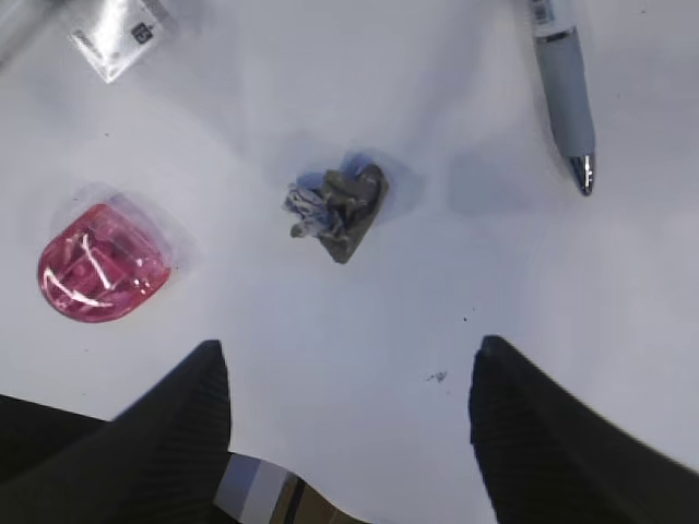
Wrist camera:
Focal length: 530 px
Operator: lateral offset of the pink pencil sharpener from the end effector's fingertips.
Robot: 83 millimetres left
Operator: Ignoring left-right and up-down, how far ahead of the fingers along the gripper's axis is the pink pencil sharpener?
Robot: roughly 69 millimetres
